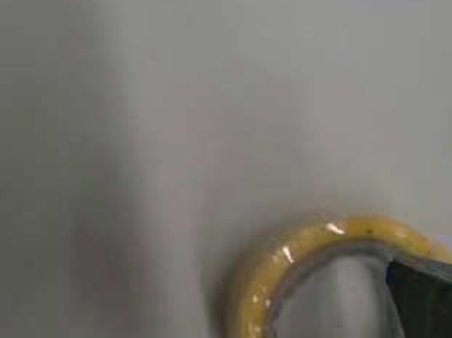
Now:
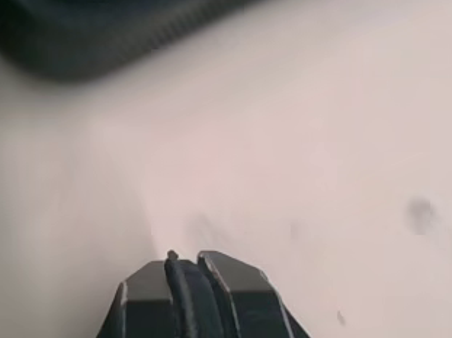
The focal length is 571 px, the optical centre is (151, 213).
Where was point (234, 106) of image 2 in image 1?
out of view
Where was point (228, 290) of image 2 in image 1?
on the gripper
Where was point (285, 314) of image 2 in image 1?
on the gripper
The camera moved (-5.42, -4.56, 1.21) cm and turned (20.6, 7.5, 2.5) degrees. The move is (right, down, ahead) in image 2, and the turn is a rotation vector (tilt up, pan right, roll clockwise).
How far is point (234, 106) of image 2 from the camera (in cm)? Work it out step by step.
Same point in image 1: out of view, so can't triangulate
Depth ≈ 13.3 cm
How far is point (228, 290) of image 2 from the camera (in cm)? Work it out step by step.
Same point in image 1: it moves with the camera, so can't triangulate
Depth ≈ 7.4 cm
